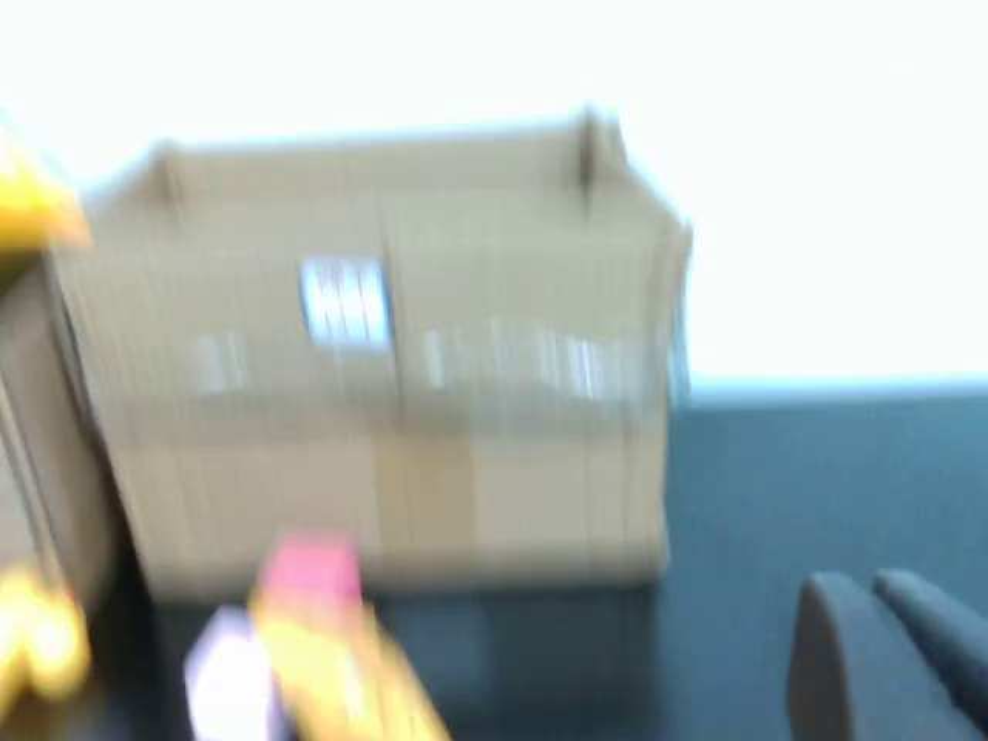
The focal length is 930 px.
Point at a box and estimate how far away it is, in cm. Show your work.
Location: (395, 343)
Endpoints: (78, 369), (667, 343)
Size in pixels = sqrt((667 - 78)^2 + (369 - 343)^2) = 590 px
True size: about 27.7 cm
Depth = focal length * true size / size in pixels = 930 * 27.7 / 590 = 43.7 cm
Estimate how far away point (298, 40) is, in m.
0.574
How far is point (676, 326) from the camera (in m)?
0.449
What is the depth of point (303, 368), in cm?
44.4
